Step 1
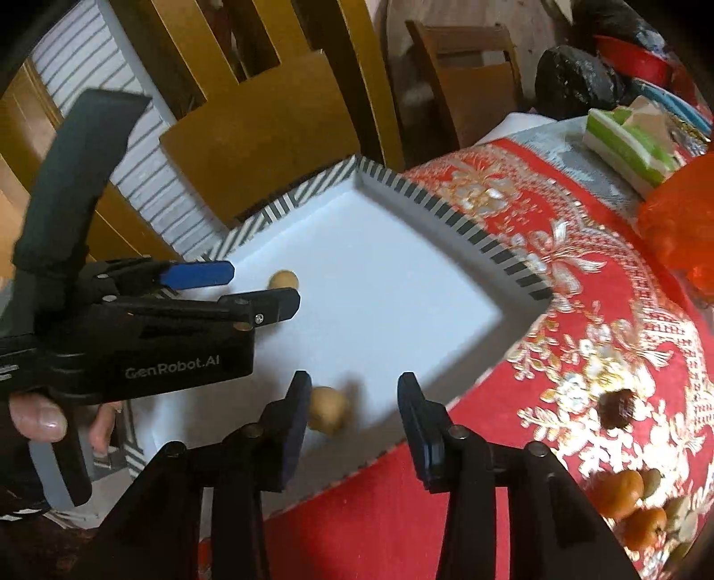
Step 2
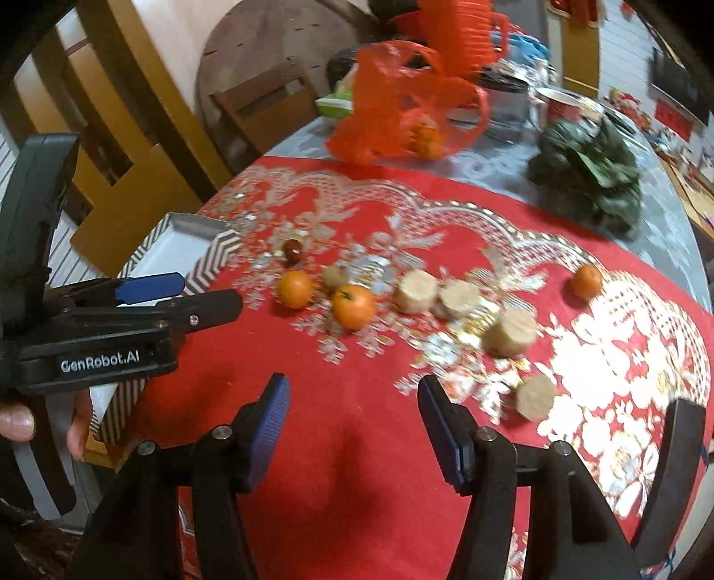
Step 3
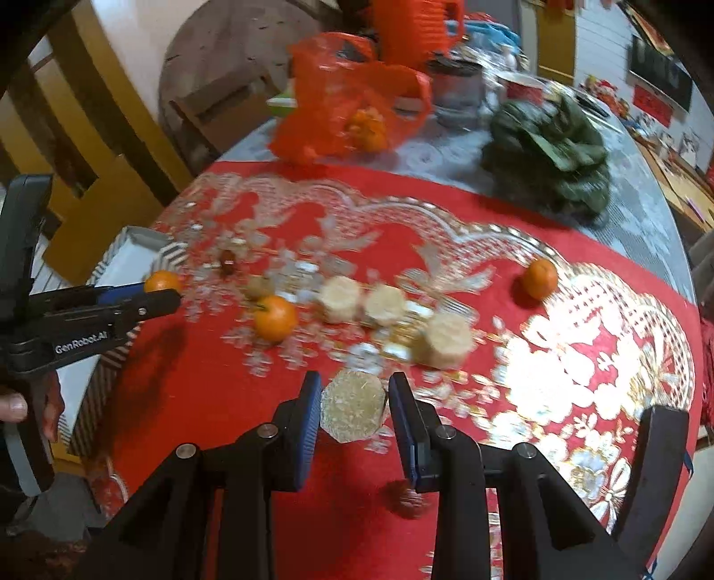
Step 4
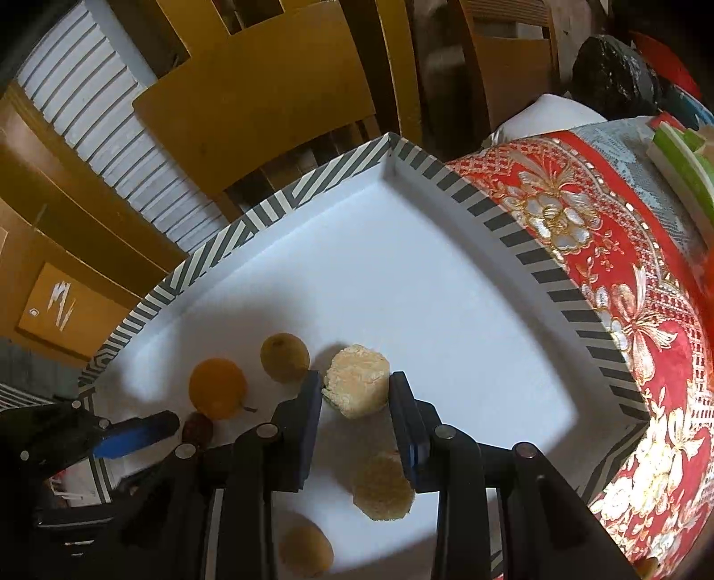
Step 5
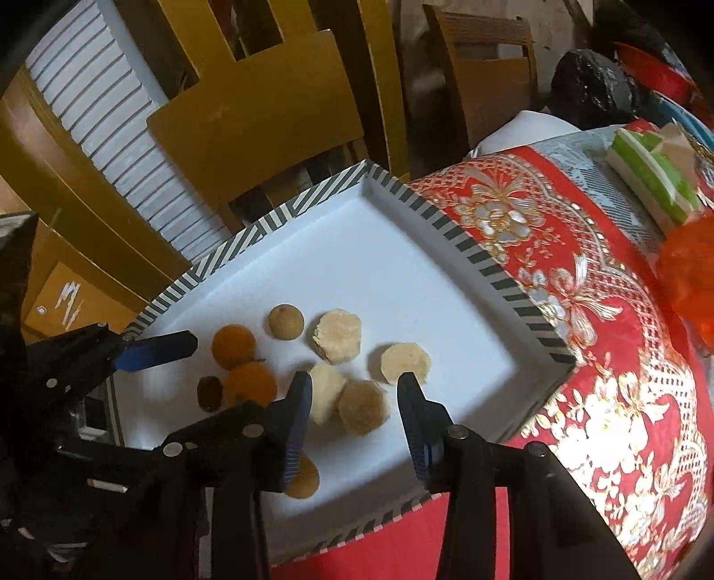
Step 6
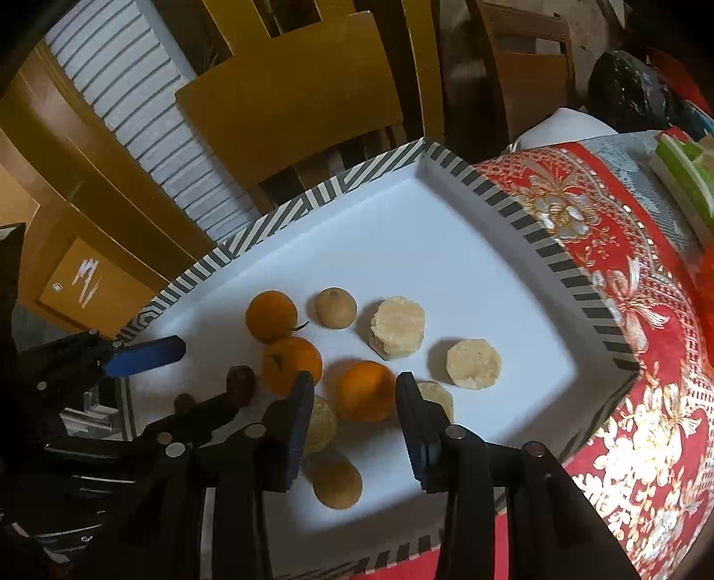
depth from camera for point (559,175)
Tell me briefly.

Point (559,175) lies at roughly 184 mm from the camera.

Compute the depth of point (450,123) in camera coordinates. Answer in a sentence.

Relative to the camera, point (450,123) sits at a depth of 606 mm.

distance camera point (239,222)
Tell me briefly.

Point (239,222) is at a depth of 640 mm.

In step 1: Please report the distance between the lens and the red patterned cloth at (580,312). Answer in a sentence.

Measured from the camera, the red patterned cloth at (580,312) is 153 mm away.

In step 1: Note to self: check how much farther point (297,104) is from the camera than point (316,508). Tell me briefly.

Relative to point (316,508), point (297,104) is further back by 316 mm.

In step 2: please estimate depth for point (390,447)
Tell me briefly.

Looking through the camera, point (390,447) is about 171 mm away.

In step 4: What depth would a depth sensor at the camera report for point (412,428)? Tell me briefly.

The depth of point (412,428) is 80 mm.

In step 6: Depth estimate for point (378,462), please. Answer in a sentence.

From where the picture was taken, point (378,462) is about 136 mm away.

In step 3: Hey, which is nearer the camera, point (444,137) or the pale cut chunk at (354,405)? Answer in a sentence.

The nearer to the camera, of point (444,137) and the pale cut chunk at (354,405), is the pale cut chunk at (354,405).

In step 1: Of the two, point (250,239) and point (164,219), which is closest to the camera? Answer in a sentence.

Of point (250,239) and point (164,219), nearest the camera position is point (250,239).

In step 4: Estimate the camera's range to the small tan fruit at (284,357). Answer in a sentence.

The distance between the lens and the small tan fruit at (284,357) is 128 mm.

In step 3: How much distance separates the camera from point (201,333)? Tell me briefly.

In camera coordinates, point (201,333) has a depth of 237 mm.

